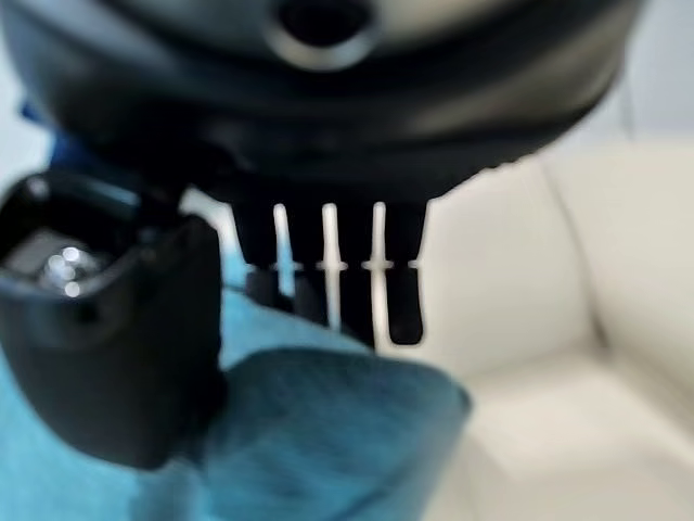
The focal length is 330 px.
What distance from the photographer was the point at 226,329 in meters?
0.081

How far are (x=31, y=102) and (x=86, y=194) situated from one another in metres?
0.020

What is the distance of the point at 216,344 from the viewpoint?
69 millimetres

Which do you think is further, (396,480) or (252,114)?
(396,480)

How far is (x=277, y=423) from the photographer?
66 millimetres

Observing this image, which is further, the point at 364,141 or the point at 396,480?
the point at 396,480

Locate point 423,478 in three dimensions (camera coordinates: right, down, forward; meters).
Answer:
(0.019, 0.050, 0.079)

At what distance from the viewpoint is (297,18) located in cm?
3.8

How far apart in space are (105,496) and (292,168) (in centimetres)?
7.1

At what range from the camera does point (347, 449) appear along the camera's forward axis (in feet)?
0.228

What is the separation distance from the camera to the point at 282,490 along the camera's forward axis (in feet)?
0.214

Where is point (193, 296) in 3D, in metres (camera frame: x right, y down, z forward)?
(-0.029, 0.005, 0.061)

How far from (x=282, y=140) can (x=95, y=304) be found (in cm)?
3.7

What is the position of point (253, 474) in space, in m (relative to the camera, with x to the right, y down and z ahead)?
(-0.018, 0.040, 0.064)

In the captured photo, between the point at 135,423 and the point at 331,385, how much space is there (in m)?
0.037

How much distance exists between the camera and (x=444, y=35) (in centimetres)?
4.1

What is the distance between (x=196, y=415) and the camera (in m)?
0.067

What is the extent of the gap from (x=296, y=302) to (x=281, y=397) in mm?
50

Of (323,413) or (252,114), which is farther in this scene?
(323,413)

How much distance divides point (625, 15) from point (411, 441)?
0.084 m

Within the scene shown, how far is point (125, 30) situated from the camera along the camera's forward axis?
3.7cm
